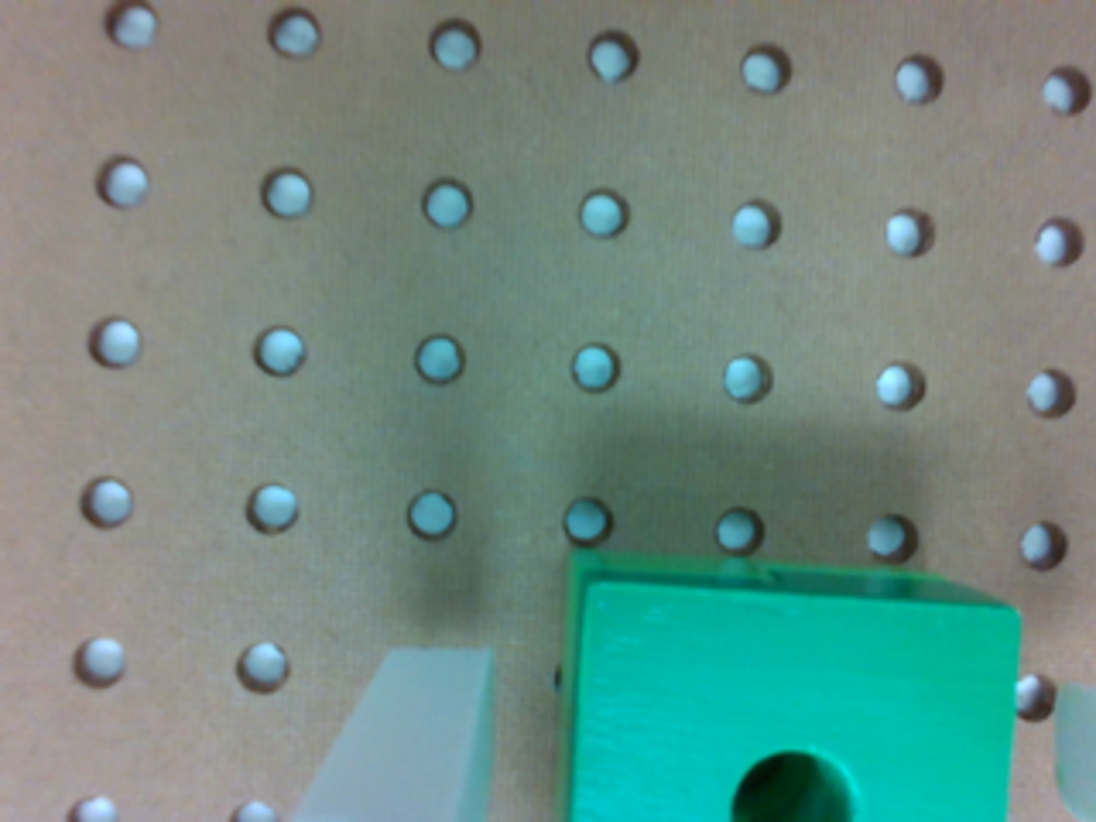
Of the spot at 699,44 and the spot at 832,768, the spot at 832,768 is higher.
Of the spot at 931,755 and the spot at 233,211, the spot at 931,755 is higher.
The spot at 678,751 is 0.03 m above the work surface.
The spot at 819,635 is 0.03 m above the work surface.
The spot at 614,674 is 0.03 m above the work surface.
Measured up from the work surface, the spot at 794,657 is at 0.03 m.
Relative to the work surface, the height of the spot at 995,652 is 0.03 m.
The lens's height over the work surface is 0.17 m.
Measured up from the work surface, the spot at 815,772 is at 0.02 m.
